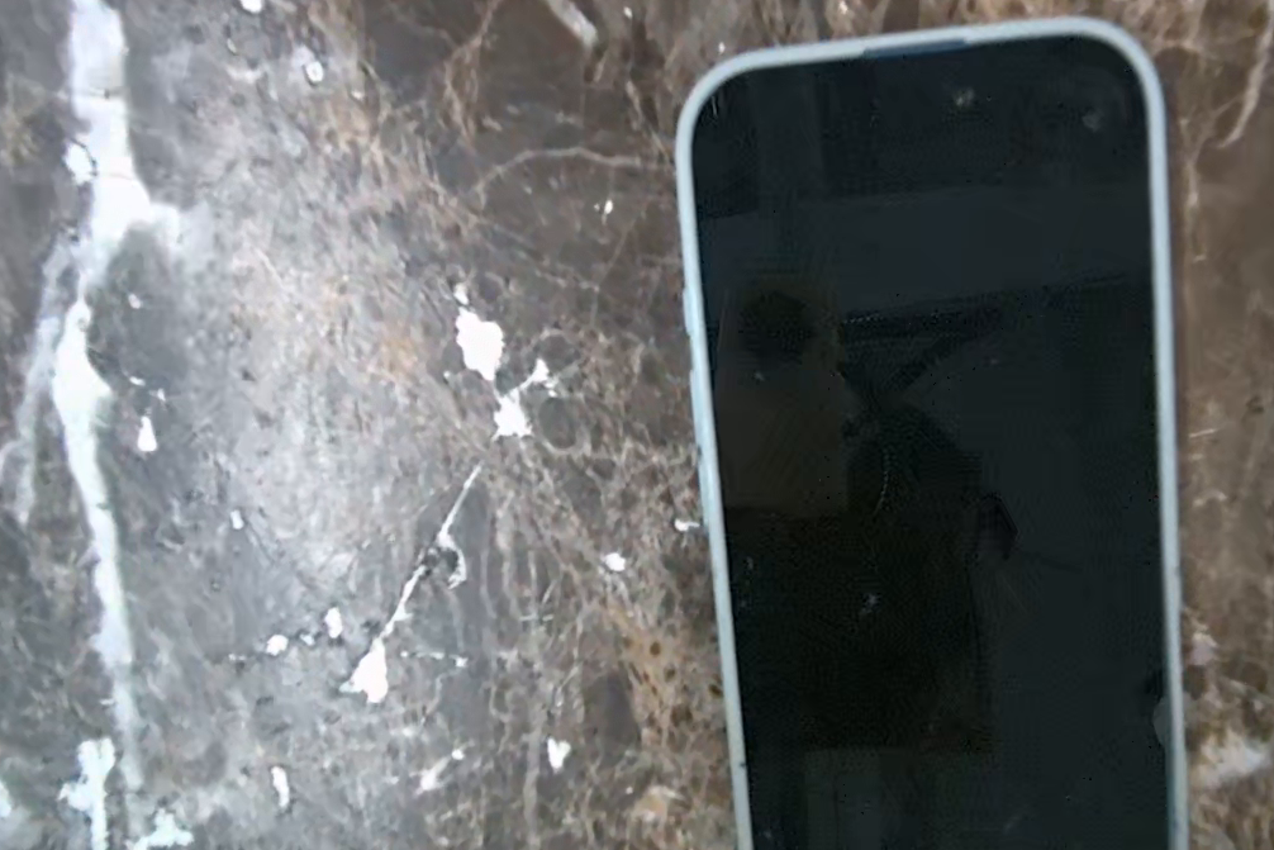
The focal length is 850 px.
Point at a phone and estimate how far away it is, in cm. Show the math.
Pixel: (914, 184)
Endpoints: (708, 537), (1176, 507)
Apparent size = sqrt((1176 - 708)**2 + (537 - 507)**2) = 469 px
Physical size ~ 7.9 cm
Distance = focal length * physical size / apparent size = 850 * 7.9 / 469 = 14.3 cm
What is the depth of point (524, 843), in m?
0.150
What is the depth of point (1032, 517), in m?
0.145
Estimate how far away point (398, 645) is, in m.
0.146
